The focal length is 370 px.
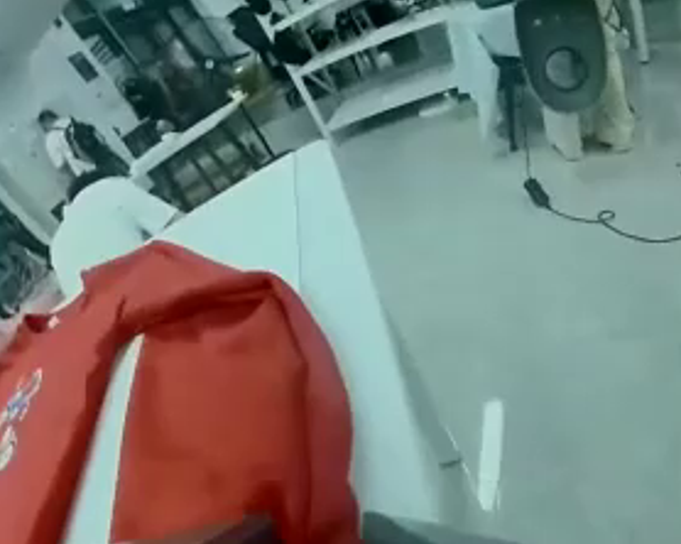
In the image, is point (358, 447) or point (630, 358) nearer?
point (358, 447)

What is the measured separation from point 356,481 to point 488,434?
34.02 inches

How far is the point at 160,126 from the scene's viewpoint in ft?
7.44

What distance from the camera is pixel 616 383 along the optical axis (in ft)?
2.54

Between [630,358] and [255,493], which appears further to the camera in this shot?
[630,358]

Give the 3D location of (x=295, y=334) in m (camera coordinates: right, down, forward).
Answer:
(-0.021, 0.029, 0.171)

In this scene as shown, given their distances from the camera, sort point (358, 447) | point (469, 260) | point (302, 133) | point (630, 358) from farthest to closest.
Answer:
point (302, 133) > point (469, 260) > point (630, 358) > point (358, 447)

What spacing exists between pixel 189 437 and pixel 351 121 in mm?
2942

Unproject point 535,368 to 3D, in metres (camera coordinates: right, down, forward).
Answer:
(0.527, 0.245, 0.912)

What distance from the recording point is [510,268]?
4.038 feet

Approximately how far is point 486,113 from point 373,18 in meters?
2.68

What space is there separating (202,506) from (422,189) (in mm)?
1883

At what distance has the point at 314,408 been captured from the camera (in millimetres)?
134

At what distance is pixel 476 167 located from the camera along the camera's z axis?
1.82m

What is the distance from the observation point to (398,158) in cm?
228.8

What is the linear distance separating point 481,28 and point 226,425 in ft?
6.01

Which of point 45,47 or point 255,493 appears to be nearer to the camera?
point 255,493

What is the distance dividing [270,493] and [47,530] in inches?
5.74

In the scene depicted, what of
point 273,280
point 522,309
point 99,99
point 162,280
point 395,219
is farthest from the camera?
point 99,99

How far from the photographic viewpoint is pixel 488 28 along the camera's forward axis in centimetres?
143.5

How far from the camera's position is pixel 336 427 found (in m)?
0.13

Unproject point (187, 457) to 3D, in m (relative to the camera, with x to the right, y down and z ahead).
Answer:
(-0.071, 0.084, 0.147)

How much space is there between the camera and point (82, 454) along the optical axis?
0.18 metres
